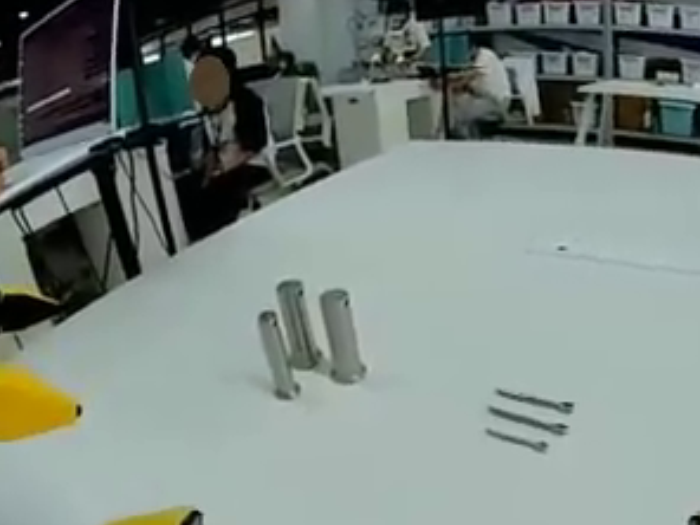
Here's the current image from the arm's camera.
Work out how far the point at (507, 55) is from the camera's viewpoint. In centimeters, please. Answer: It's 478.4 centimeters away.
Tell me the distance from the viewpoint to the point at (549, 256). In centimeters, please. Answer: Looks like 49.3 centimeters.
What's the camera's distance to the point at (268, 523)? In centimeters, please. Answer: Roughly 23.9 centimeters from the viewpoint.
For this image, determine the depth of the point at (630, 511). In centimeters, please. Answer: It's 19.9 centimeters away.
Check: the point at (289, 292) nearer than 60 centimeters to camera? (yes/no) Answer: yes
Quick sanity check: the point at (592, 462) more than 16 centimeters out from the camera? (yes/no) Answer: yes
